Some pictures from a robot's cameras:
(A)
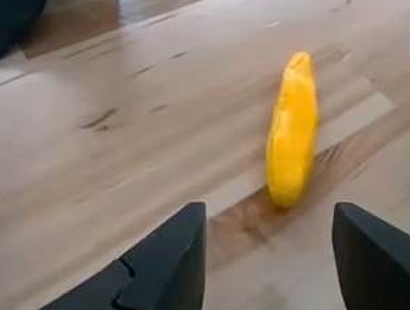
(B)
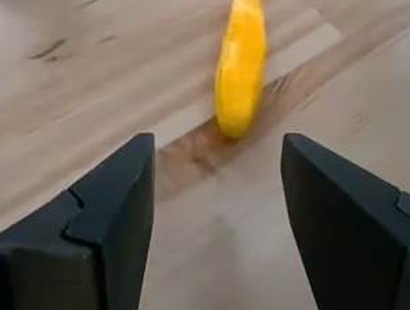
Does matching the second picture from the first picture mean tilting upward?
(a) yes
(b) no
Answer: b
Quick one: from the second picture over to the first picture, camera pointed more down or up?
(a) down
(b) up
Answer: b
